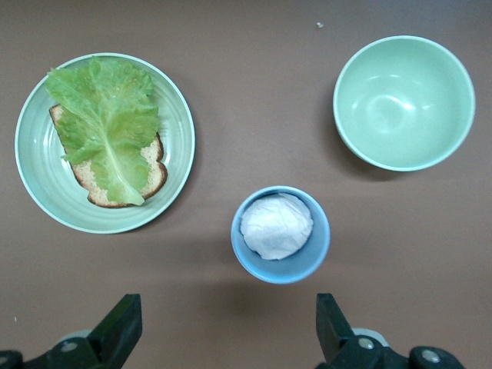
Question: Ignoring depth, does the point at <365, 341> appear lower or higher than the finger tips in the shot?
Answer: lower

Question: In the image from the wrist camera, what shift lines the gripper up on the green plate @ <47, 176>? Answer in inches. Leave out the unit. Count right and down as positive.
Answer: [-8.6, -2.4]

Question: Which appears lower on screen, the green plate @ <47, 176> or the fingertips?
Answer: the fingertips

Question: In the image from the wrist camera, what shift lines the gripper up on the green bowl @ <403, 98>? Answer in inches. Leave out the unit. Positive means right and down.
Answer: [7.2, -5.8]

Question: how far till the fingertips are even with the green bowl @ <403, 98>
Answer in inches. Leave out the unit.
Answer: 7.1

